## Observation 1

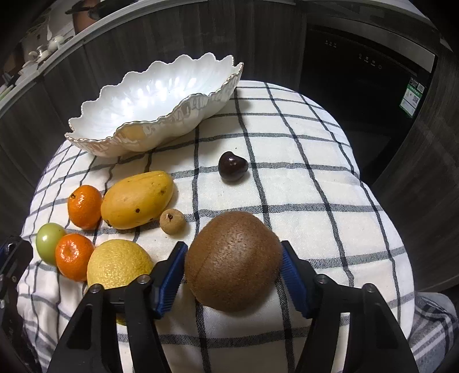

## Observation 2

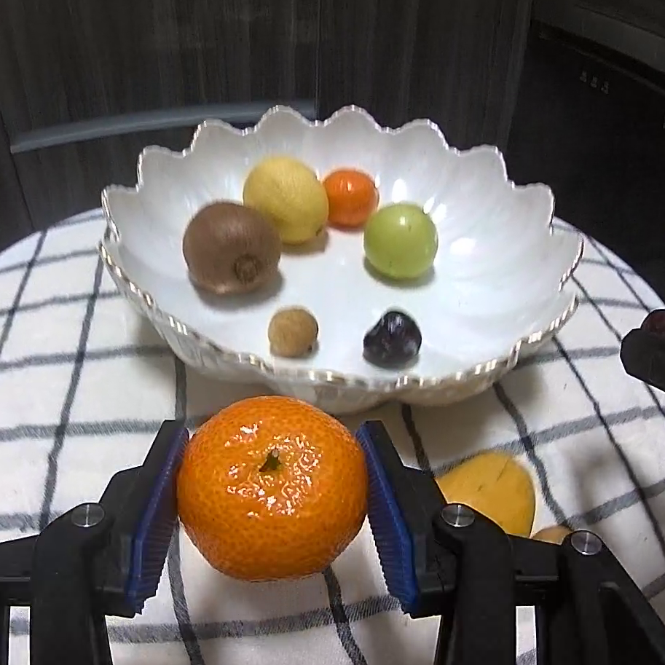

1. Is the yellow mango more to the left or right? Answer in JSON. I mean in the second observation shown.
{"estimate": "right"}
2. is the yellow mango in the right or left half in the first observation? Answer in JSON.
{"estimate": "left"}
